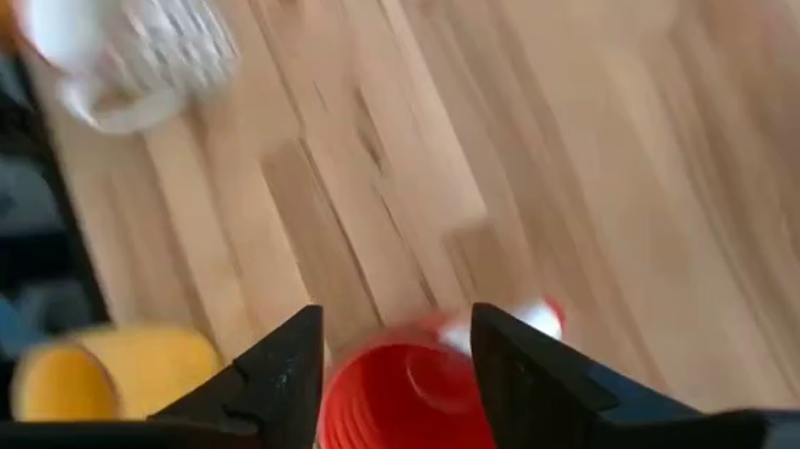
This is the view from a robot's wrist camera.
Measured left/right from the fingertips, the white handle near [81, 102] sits 6.9 in left.
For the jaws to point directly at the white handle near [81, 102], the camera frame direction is up.
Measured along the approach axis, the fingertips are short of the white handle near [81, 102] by 7.4 in.
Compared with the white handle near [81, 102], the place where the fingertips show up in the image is lower.
